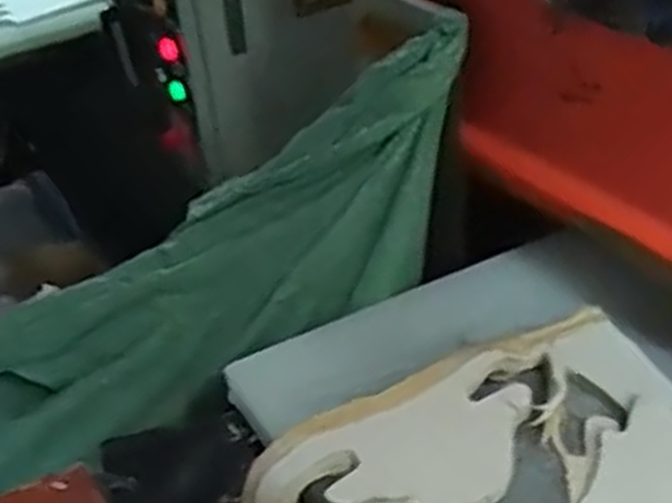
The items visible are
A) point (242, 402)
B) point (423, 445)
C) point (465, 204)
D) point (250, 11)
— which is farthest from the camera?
point (250, 11)

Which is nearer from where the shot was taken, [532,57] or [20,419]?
[532,57]

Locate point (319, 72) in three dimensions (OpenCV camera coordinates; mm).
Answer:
(-24, -251, 1377)

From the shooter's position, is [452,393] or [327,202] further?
[327,202]

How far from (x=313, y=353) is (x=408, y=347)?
0.262ft

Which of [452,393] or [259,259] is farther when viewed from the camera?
[259,259]

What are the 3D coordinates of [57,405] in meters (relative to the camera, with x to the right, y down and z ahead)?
(-0.269, 0.148, 0.918)

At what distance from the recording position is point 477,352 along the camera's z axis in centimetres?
73.8

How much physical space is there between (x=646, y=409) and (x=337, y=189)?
0.32m

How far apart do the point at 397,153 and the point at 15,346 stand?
41.9 cm

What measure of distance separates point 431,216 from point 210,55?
580mm

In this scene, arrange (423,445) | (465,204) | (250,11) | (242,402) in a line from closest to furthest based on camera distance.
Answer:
(423,445) → (242,402) → (465,204) → (250,11)

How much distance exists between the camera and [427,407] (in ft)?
2.31

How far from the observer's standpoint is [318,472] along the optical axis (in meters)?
0.66

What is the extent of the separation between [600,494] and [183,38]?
2.885 ft

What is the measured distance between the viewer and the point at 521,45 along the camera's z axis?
2.623 feet

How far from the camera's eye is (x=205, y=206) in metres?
0.94

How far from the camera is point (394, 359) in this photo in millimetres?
815

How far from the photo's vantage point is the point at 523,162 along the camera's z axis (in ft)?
2.75

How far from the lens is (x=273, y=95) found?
1403 millimetres

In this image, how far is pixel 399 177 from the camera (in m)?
0.86

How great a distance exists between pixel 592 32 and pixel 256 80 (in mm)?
700

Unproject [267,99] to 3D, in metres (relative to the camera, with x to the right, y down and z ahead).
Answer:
(-0.099, -0.218, 1.393)
